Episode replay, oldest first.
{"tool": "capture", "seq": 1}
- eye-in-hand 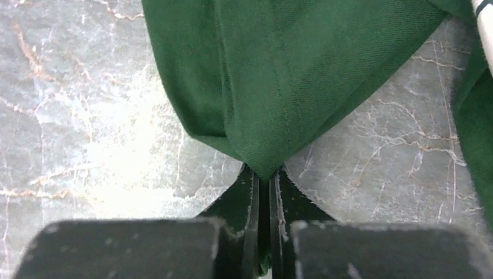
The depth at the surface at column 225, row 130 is 13.8 cm.
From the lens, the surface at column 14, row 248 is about 16.5 cm away.
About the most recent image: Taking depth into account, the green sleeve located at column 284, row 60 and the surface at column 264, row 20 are 2.0 cm apart.
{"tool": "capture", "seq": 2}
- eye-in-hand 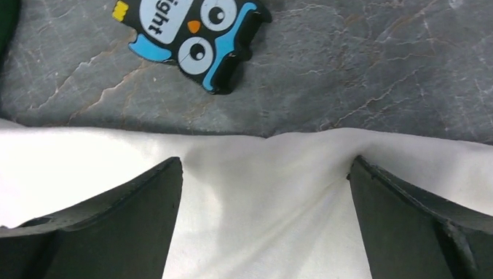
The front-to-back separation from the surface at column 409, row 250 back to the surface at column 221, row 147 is 8.4 cm.
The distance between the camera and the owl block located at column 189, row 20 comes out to 14.7 cm.
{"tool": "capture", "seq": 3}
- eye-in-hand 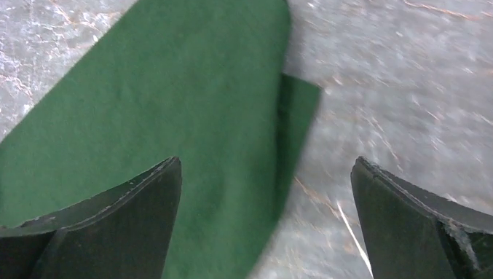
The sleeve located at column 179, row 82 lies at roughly 21.7 cm from the camera.
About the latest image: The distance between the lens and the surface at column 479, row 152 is 17.2 cm.
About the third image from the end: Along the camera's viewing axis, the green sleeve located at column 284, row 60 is 13.3 cm out.
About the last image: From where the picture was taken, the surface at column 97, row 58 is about 23.8 cm away.
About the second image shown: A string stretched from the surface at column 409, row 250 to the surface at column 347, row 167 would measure 6.5 cm.
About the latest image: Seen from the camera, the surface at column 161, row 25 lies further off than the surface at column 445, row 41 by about 4.6 cm.
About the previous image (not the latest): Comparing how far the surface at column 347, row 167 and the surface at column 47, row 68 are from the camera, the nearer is the surface at column 347, row 167.
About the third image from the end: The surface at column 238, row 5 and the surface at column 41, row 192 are 13.1 cm apart.
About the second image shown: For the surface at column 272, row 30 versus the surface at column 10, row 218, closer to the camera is the surface at column 272, row 30.
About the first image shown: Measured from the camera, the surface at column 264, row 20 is 13.6 cm away.
